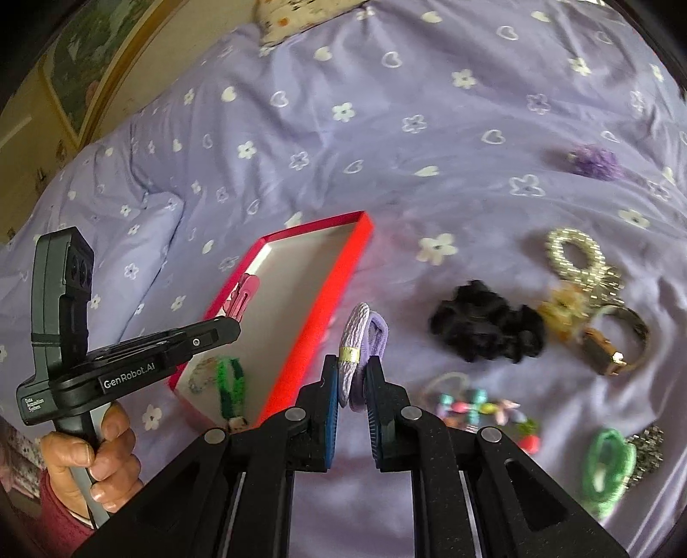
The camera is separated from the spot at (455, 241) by 24.6cm.
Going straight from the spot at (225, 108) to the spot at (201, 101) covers 8.5cm.
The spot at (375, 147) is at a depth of 42.5cm.
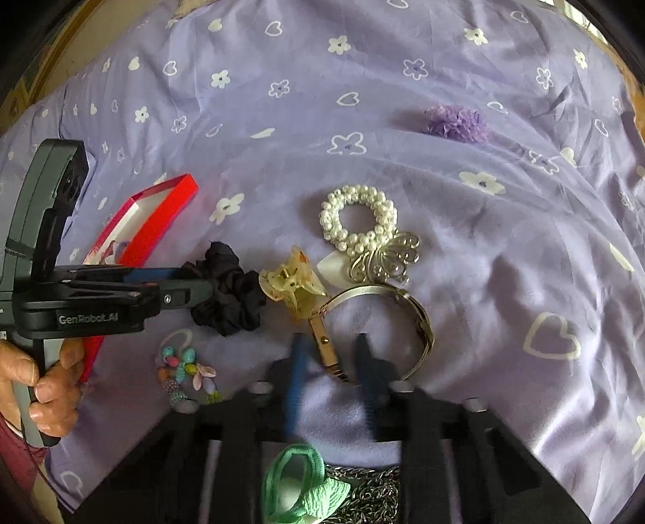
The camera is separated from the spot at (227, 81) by 35.5cm.
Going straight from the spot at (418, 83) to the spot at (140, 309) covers 45.2cm.
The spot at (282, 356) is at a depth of 13.4cm.
